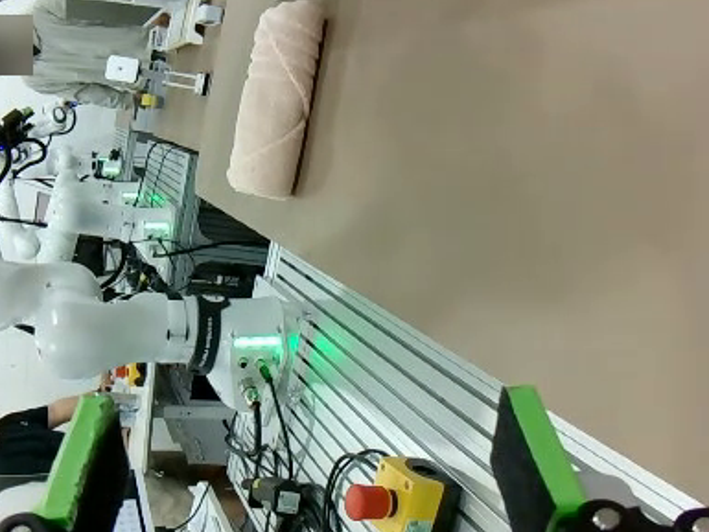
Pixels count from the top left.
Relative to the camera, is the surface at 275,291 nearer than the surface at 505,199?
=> No
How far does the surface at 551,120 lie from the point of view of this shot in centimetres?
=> 38.1
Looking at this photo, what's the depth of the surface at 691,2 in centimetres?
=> 29.0
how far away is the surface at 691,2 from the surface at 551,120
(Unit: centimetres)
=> 11.4
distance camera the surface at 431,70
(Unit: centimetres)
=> 50.3
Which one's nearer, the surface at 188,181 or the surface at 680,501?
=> surface at 680,501
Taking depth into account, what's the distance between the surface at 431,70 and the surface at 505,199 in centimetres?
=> 14.5
